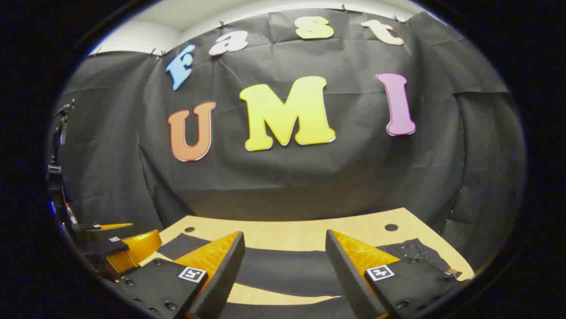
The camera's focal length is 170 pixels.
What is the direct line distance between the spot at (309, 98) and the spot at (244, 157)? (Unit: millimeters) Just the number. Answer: 370
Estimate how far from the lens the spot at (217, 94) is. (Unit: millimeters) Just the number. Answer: 653
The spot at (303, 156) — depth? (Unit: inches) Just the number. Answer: 24
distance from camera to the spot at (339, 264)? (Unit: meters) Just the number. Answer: 0.09
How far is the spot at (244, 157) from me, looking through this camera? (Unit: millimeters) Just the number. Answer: 644
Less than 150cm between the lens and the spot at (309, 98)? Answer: Yep
